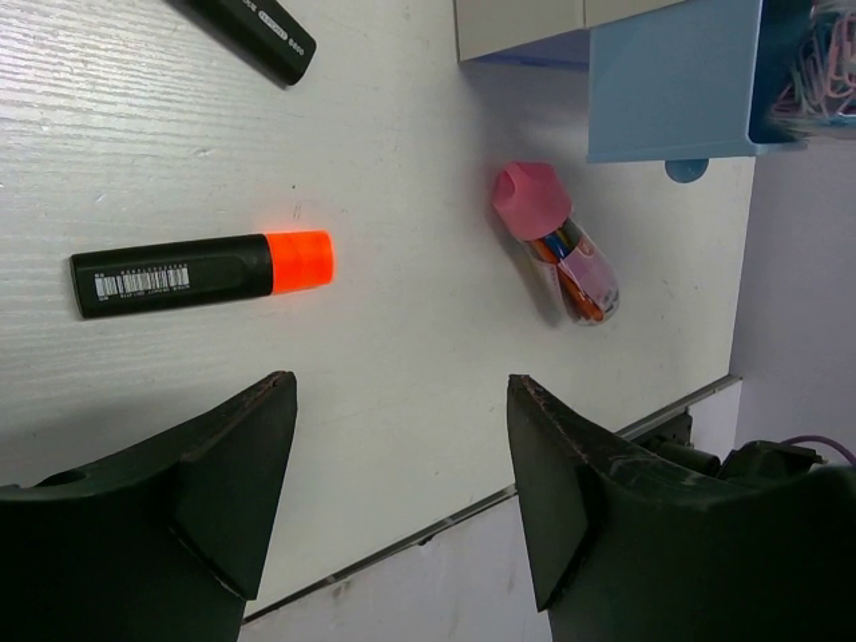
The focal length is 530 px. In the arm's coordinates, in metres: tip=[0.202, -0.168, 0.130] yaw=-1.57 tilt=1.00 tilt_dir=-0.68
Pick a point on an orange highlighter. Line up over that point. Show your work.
Orange highlighter: at (202, 272)
Spot straight below the gripper: (221, 330)
Offset right in the picture ≈ -0.012 m
Offset up in the picture ≈ 0.027 m
Picture right, in the arm's axes = (cos(yaw), sin(yaw)) = (cos(-1.57), sin(-1.57)) = (0.001, -1.000)
Picture up, in the arm's axes = (-sin(yaw), cos(yaw)) = (1.000, 0.001)
Move = offset right * picture right + offset up * picture up = -0.012 * (0.001, -1.000) + 0.027 * (1.000, 0.001) = (0.027, 0.012) m
Goal = tip + move = (0.202, -0.168) + (0.027, 0.012) = (0.229, -0.156) m
Length of the move = sqrt(0.027^2 + 0.012^2) = 0.030 m
Already lined up (within 0.02 m)? 0.030 >= 0.02, so no
